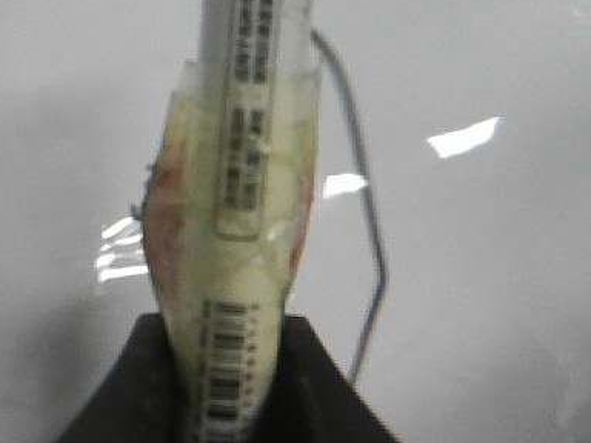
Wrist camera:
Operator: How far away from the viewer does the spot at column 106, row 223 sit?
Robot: Around 0.166 metres.
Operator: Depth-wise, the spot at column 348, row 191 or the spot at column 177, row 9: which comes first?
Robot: Going with the spot at column 177, row 9.
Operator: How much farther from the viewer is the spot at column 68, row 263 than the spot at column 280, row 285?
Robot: 0.064 metres.
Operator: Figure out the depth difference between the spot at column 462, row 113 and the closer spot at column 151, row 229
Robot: About 0.119 metres further away.
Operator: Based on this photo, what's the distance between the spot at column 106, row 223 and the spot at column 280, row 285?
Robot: That's roughly 0.080 metres.
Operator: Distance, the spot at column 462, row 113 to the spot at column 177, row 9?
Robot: Approximately 0.092 metres.
